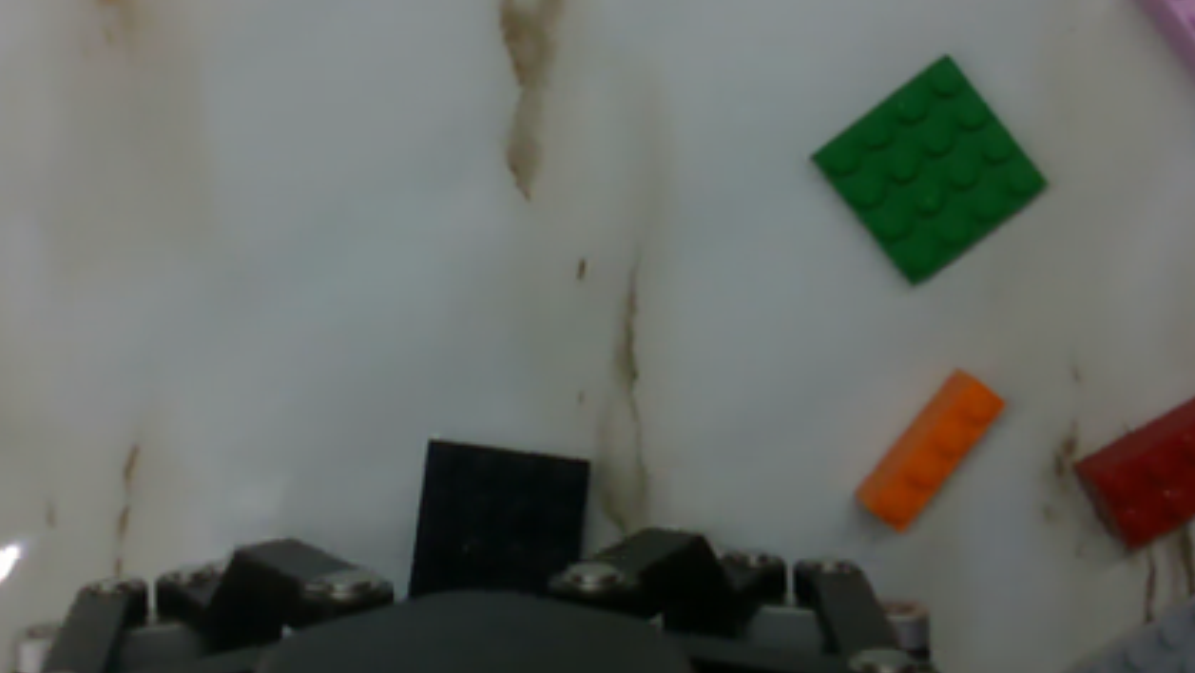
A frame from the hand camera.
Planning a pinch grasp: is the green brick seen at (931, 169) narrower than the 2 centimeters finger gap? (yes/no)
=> no
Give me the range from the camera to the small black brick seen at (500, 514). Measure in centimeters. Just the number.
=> 24.6
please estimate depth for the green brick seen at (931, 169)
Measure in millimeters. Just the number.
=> 246
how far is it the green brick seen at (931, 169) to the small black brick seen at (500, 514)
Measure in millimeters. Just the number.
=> 105
